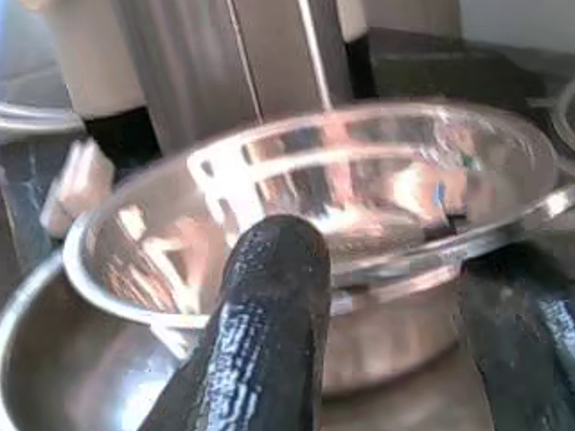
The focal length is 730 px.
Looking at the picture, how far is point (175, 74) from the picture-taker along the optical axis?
351 millimetres

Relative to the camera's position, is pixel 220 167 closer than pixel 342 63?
Yes

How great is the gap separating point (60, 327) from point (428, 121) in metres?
0.126

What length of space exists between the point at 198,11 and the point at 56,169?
161 millimetres

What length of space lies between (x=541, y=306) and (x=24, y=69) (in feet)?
1.648

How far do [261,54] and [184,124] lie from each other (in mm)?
52

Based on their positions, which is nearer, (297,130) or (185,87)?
(297,130)

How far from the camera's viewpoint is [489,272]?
0.297 ft

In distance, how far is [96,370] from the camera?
207mm

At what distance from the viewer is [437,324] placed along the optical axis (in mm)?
184

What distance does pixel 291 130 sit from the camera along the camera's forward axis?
9.91 inches

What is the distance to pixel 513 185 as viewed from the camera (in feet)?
0.629

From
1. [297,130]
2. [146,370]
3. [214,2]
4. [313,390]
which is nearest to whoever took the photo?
[313,390]

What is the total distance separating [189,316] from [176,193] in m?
0.075

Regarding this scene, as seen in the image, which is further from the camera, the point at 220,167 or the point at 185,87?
the point at 185,87

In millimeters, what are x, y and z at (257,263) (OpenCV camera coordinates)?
(-3, 6, 86)

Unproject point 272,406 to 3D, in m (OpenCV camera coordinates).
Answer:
(-0.001, 0.016, 0.062)

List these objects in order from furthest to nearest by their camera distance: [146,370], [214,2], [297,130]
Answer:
[214,2]
[297,130]
[146,370]

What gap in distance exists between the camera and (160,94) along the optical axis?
359 millimetres

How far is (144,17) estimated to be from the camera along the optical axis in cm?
34.4

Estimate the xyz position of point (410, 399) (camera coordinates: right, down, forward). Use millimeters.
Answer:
(31, 46, 180)

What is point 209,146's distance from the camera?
0.248m
